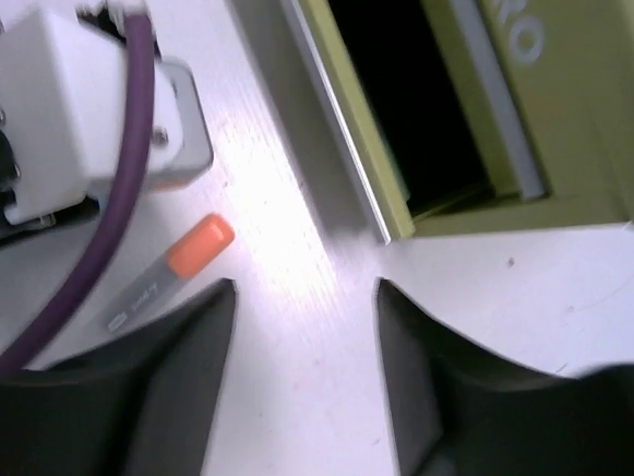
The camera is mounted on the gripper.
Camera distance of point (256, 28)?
30.4cm.
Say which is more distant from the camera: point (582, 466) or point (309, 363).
Point (309, 363).
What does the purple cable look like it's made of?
It looks like it has a smooth rubber or plastic covering.
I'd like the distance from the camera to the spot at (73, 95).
12.2cm.
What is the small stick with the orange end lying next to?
It is lying on the white surface next to the white device at the upper left.
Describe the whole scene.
Two dark gripper fingers reach in from the bottom over a white, slightly marked surface. An olive-green open container with a dark interior is at the upper right, and a white device is at the upper left with a purple cable running down past it. A small grey stick with an orange end lies on the surface on the left.
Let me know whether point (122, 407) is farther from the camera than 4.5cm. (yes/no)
Yes.
